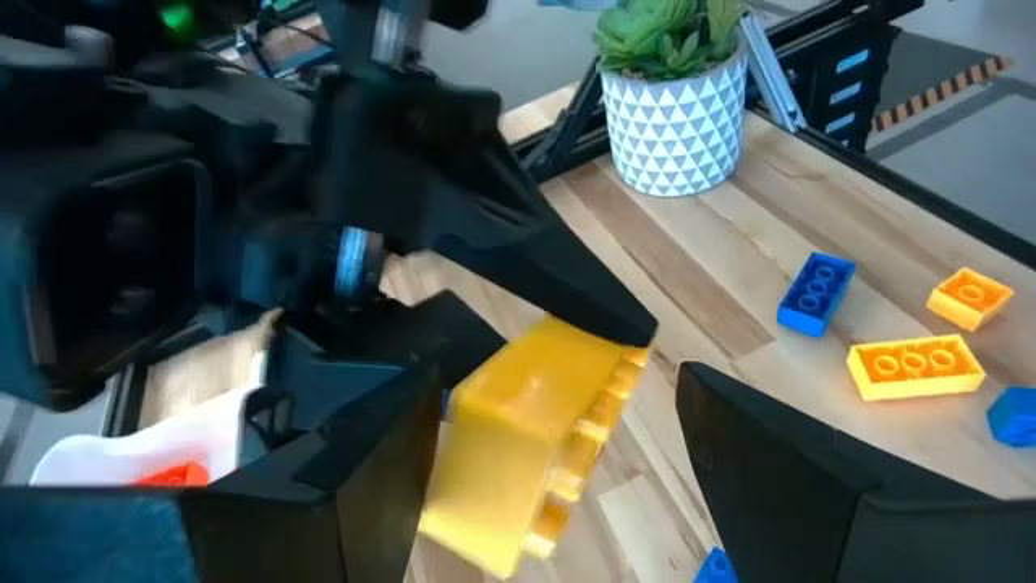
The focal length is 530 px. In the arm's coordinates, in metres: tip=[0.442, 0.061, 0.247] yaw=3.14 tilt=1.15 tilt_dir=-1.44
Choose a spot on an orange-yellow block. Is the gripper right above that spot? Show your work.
Orange-yellow block: at (538, 404)
Spot straight below the gripper: (573, 397)
Gap right in the image ≈ -0.007 m
Gap up in the image ≈ -0.002 m
Image right, in the arm's axes = (cos(yaw), sin(yaw)) = (cos(3.14), sin(3.14)) = (-1.000, 0.002)
Image up, in the arm's axes = (-sin(yaw), cos(yaw)) = (-0.002, -1.000)
Move = gap right · image right + gap up · image up = -0.007 · (-1.000, 0.002) + (-0.002) · (-0.002, -1.000) = (0.007, 0.002) m
Target = tip + move = (0.442, 0.061) + (0.007, 0.002) = (0.449, 0.063) m
Length of the move = √(0.007² + 0.002²) = 0.007 m
Lined up (within 0.02 m)? 0.007 < 0.02, so yes
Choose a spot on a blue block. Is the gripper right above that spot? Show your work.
Blue block: at (818, 289)
Spot straight below the gripper: (573, 397)
Gap right in the image ≈ 0.149 m
Gap up in the image ≈ 0.213 m
Image right, in the arm's axes = (cos(yaw), sin(yaw)) = (cos(3.14), sin(3.14)) = (-1.000, 0.002)
Image up, in the arm's axes = (-sin(yaw), cos(yaw)) = (-0.002, -1.000)
Move = gap right · image right + gap up · image up = 0.149 · (-1.000, 0.002) + 0.213 · (-0.002, -1.000) = (-0.149, -0.213) m
Target = tip + move = (0.442, 0.061) + (-0.149, -0.213) = (0.293, -0.152) m
Length of the move = √((-0.149)² + (-0.213)²) = 0.260 m
Lined up (within 0.02 m)? 0.260 ≥ 0.02, so no
